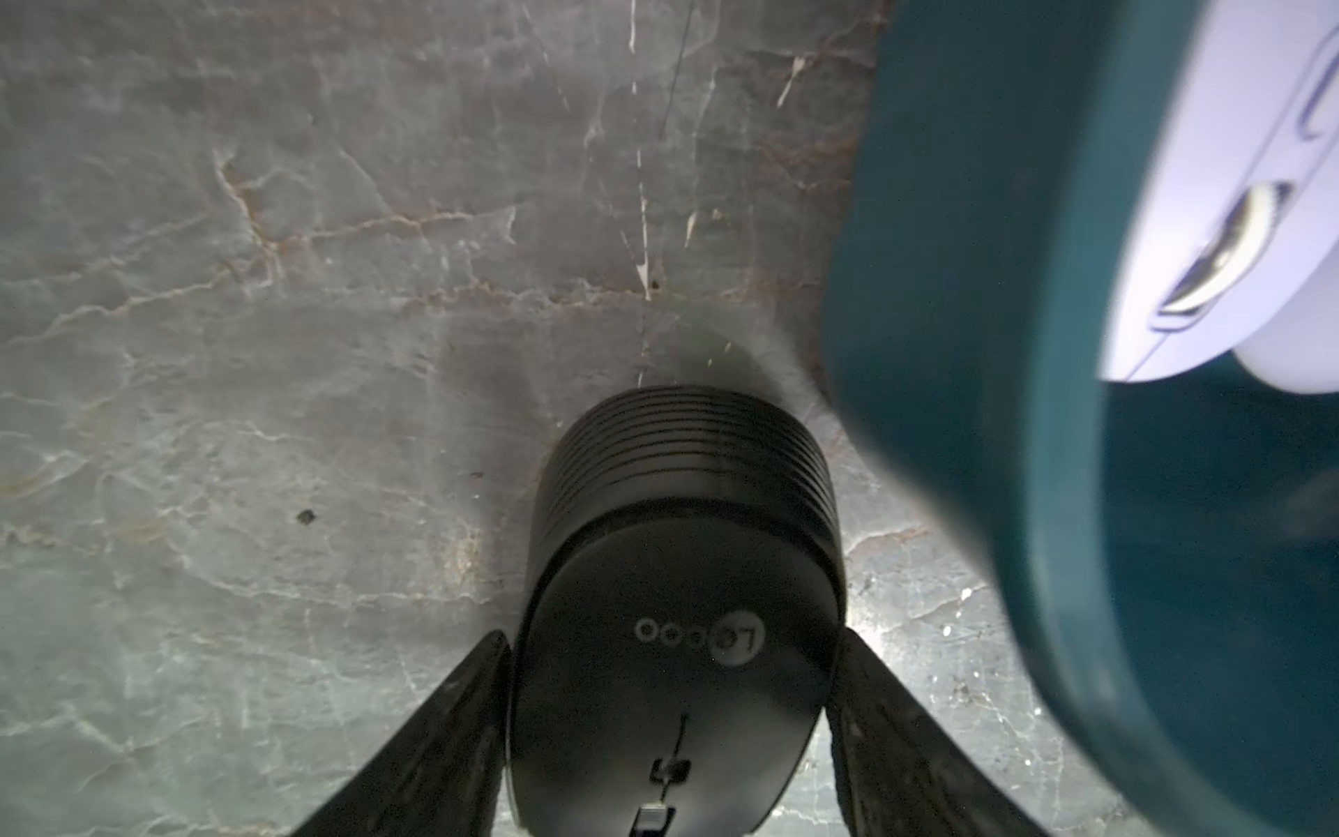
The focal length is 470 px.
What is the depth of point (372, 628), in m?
0.10
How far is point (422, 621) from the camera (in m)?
0.10
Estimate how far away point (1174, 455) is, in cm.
10.6
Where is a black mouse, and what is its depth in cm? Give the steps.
Position in the image: (634, 765)
Endpoints: (529, 601), (839, 637)
Size in pixels = sqrt((839 - 529)^2 + (637 - 601)^2) = 312 px
Actual size: about 5.2 cm
Distance from the camera = focal length * actual size / size in pixels = 470 * 5.2 / 312 = 7.8 cm
